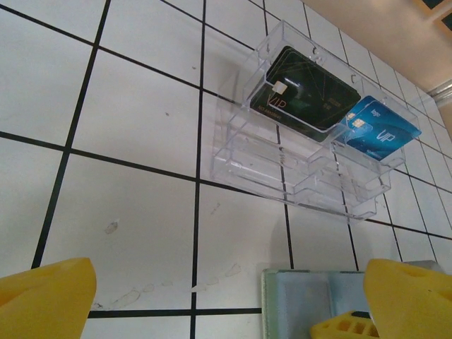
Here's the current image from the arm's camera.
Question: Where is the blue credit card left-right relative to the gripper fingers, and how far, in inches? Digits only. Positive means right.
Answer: +6.1

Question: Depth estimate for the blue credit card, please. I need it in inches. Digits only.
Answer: 11.2

